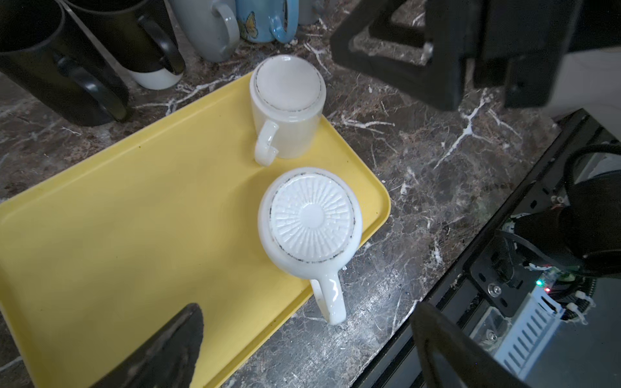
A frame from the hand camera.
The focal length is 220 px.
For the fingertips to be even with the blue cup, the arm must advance 31.7 centimetres.
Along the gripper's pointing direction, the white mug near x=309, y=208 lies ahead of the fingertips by 10.1 centimetres.
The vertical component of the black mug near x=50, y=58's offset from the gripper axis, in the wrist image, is 10.3 centimetres up.
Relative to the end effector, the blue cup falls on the left.
